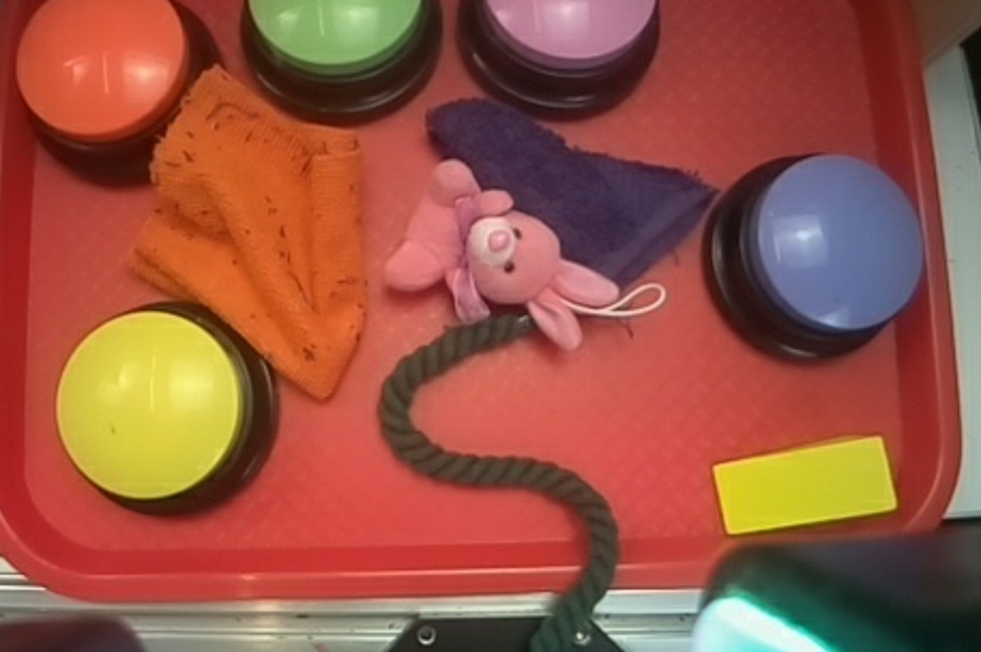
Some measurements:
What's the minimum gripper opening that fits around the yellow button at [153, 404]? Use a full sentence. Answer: A grasp on the yellow button at [153, 404] requires a jaw opening of about 7.0 cm.
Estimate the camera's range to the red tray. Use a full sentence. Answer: The range from the camera to the red tray is 29.4 cm.
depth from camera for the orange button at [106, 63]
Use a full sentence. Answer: Measured from the camera, the orange button at [106, 63] is 27.1 cm away.
